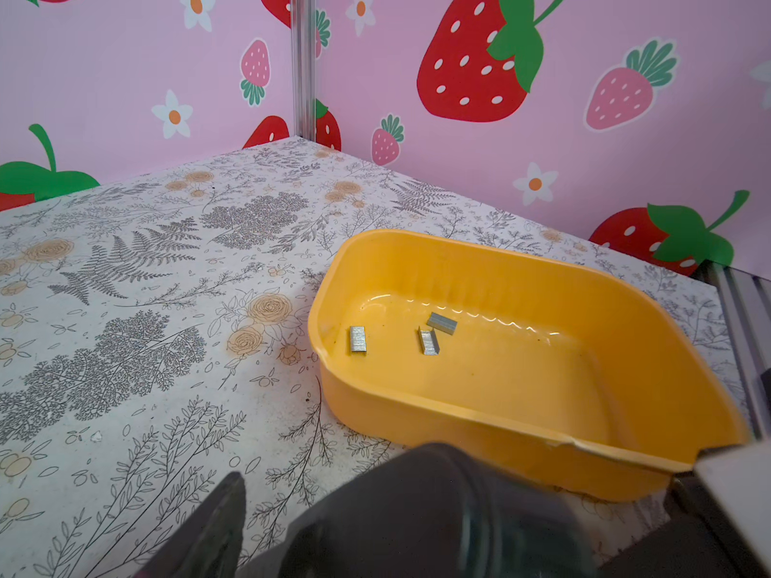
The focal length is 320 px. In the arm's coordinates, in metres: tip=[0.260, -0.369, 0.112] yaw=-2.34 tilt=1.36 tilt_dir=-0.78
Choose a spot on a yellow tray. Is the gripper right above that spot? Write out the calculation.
Yellow tray: pixel (570, 386)
Where the gripper would land: (357, 489)
Error right in the image ≈ 0.177 m
Error up in the image ≈ 0.119 m
Image right, in the arm's axes = (cos(yaw), sin(yaw)) = (cos(-2.34), sin(-2.34)) = (-0.696, -0.718)
Image up, in the arm's axes = (-sin(yaw), cos(yaw)) = (0.718, -0.696)
Move = error right × image right + error up × image up = 0.177 × (-0.696, -0.718) + 0.119 × (0.718, -0.696) = (-0.038, -0.210) m
New position = tip + move = (0.260, -0.369) + (-0.038, -0.210) = (0.222, -0.579) m
Length of the move = √((-0.038)² + (-0.210)²) = 0.213 m
Lined up (within 0.02 m)? 0.213 ≥ 0.02, so no
